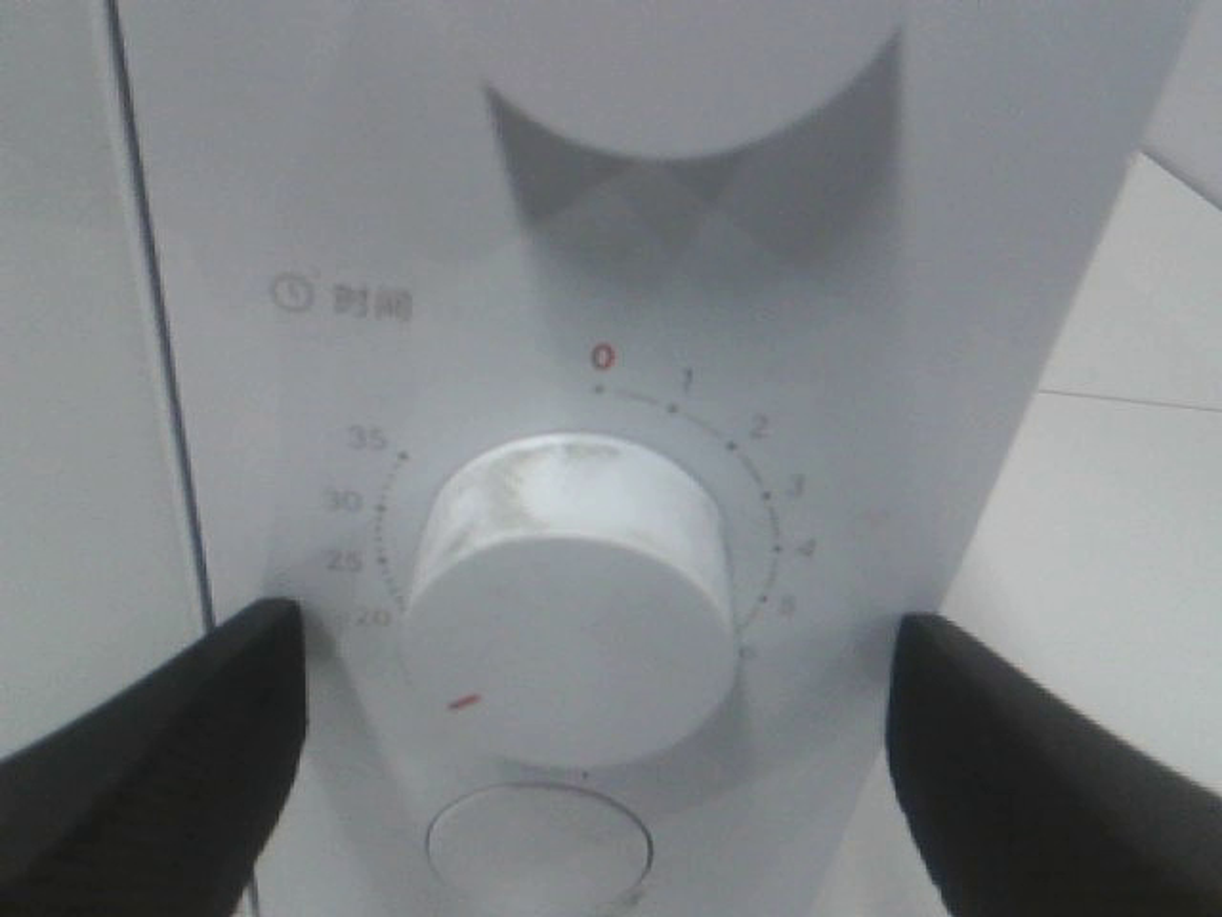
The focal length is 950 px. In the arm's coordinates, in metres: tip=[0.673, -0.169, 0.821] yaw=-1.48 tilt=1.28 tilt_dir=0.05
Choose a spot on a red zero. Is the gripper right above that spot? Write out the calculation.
Red zero: at (602, 356)
Where the gripper would land: (614, 672)
Error right in the image ≈ -0.006 m
Error up in the image ≈ 0.007 m
Image right, in the arm's axes = (cos(yaw), sin(yaw)) = (cos(-1.48), sin(-1.48)) = (0.091, -0.996)
Image up, in the arm's axes = (-sin(yaw), cos(yaw)) = (0.996, 0.091)
Move = error right * image right + error up * image up = -0.006 * (0.091, -0.996) + 0.007 * (0.996, 0.091) = (0.006, 0.007) m
New position = tip + move = (0.673, -0.169) + (0.006, 0.007) = (0.679, -0.162) m
Distance to move = sqrt(0.006^2 + 0.007^2) = 0.009 m
Lined up (within 0.02 m)? 0.009 < 0.02, so yes
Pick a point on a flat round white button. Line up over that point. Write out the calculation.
Flat round white button: at (537, 841)
Where the gripper would land: (614, 672)
Error right in the image ≈ -0.005 m
Error up in the image ≈ 0.000 m
Image right, in the arm's axes = (cos(yaw), sin(yaw)) = (cos(-1.48), sin(-1.48)) = (0.091, -0.996)
Image up, in the arm's axes = (-sin(yaw), cos(yaw)) = (0.996, 0.091)
Move = error right * image right + error up * image up = -0.005 * (0.091, -0.996) + 0.000 * (0.996, 0.091) = (0.000, 0.005) m
New position = tip + move = (0.673, -0.169) + (0.000, 0.005) = (0.673, -0.164) m
Distance to move = sqrt(0.000^2 + 0.005^2) = 0.005 m
Lined up already (within 0.02 m)? 0.005 < 0.02, so yes
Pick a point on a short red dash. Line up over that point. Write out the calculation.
Short red dash: at (459, 702)
Where the gripper would land: (614, 672)
Error right in the image ≈ -0.018 m
Error up in the image ≈ -0.011 m
Image right, in the arm's axes = (cos(yaw), sin(yaw)) = (cos(-1.48), sin(-1.48)) = (0.091, -0.996)
Image up, in the arm's axes = (-sin(yaw), cos(yaw)) = (0.996, 0.091)
Move = error right * image right + error up * image up = -0.018 * (0.091, -0.996) + (-0.011) * (0.996, 0.091) = (-0.013, 0.017) m
New position = tip + move = (0.673, -0.169) + (-0.013, 0.017) = (0.660, -0.152) m
Distance to move = sqrt((-0.013)^2 + 0.017^2) = 0.021 m
Lined up already (within 0.02 m)? 0.021 >= 0.02, so no
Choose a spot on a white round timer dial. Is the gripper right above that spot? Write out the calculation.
White round timer dial: at (569, 614)
Where the gripper would land: (614, 672)
Error right in the image ≈ -0.008 m
Error up in the image ≈ -0.010 m (measured parallel to the ground, though from here the point appears above the landing spot)
Image right, in the arm's axes = (cos(yaw), sin(yaw)) = (cos(-1.48), sin(-1.48)) = (0.091, -0.996)
Image up, in the arm's axes = (-sin(yaw), cos(yaw)) = (0.996, 0.091)
Move = error right * image right + error up * image up = -0.008 * (0.091, -0.996) + (-0.010) * (0.996, 0.091) = (-0.011, 0.007) m
New position = tip + move = (0.673, -0.169) + (-0.011, 0.007) = (0.662, -0.162) m
Distance to move = sqrt((-0.011)^2 + 0.007^2) = 0.013 m
Lined up (within 0.02 m)? 0.013 < 0.02, so yes
